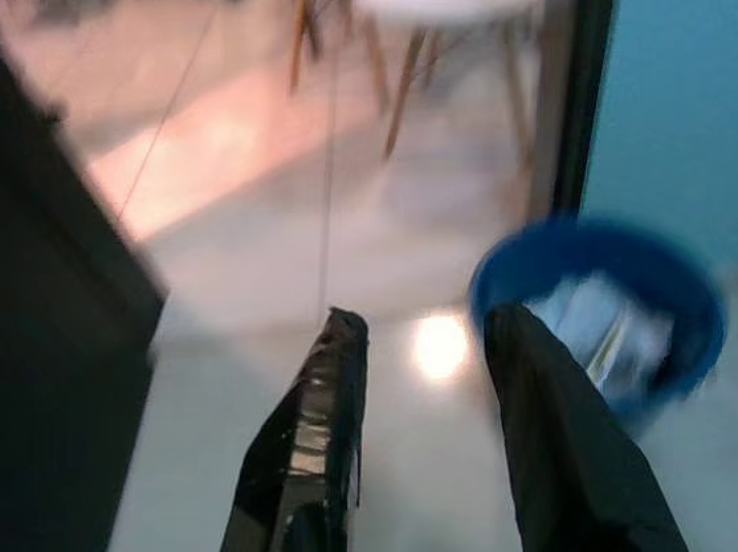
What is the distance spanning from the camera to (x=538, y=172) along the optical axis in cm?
87.9

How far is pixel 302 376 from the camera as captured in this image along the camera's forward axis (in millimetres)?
80

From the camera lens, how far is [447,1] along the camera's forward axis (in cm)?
102.5

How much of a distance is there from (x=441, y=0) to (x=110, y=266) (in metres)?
0.777

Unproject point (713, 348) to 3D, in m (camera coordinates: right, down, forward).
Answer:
(0.371, 0.079, 0.581)

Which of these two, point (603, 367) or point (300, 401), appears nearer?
point (300, 401)

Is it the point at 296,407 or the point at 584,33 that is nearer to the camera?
the point at 296,407

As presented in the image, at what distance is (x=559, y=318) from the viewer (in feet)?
2.609

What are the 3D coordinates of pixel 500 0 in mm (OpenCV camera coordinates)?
(238, -499, 983)

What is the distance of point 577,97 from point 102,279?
30.18 inches

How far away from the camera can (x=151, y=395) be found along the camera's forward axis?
943mm

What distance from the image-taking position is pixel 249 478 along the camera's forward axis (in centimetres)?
6.8

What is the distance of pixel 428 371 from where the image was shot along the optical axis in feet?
2.990

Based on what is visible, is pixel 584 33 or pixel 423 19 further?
pixel 423 19

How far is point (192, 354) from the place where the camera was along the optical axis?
992 mm

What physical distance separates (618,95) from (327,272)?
62.3cm

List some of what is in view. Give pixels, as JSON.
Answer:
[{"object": "bin", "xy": [665, 302]}]
